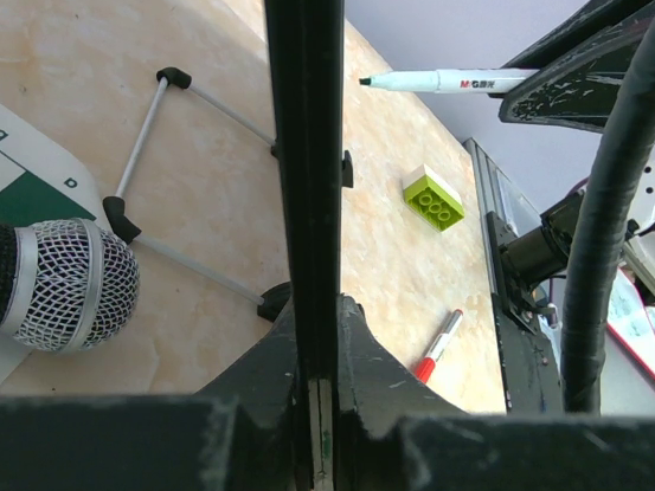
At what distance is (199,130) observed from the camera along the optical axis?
34.9 cm

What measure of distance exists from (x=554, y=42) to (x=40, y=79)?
0.259 meters

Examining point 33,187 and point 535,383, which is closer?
point 33,187

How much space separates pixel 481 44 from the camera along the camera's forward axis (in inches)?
31.35

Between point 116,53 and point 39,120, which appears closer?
point 39,120

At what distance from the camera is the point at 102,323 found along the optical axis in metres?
0.182

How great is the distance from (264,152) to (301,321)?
1.093 ft

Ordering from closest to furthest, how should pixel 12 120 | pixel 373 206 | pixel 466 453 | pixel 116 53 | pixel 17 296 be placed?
pixel 466 453
pixel 17 296
pixel 12 120
pixel 116 53
pixel 373 206

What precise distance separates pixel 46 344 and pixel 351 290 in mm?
237

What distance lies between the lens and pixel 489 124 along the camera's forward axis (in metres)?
0.880

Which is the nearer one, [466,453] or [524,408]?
[466,453]

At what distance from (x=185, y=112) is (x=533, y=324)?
1.537ft

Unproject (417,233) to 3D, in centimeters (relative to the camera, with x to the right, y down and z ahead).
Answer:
(9.2, -1.2, 52.6)

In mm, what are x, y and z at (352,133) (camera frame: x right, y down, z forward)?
(26, -118, 538)

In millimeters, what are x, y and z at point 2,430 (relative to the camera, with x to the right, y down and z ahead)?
(-21, 12, 32)

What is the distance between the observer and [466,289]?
0.541 metres

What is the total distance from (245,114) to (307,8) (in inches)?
14.46

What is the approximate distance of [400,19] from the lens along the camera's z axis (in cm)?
78.6

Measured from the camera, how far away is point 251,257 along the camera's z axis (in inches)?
12.69

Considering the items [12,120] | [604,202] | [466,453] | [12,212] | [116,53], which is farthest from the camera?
[116,53]

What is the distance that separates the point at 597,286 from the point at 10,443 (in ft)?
0.314

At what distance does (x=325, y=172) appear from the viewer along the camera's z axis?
6.2 cm

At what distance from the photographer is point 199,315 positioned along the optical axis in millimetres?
269
